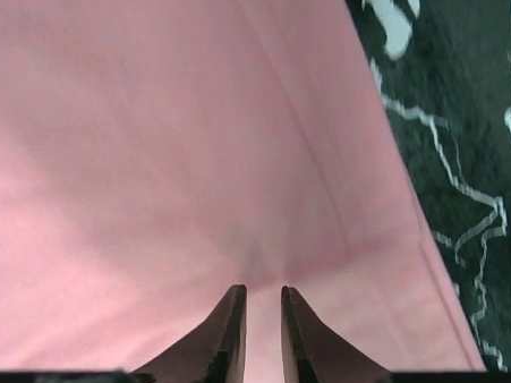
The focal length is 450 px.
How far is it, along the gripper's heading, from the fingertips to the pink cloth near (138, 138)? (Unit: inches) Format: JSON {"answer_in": 1.0}
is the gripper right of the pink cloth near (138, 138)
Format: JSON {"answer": true}
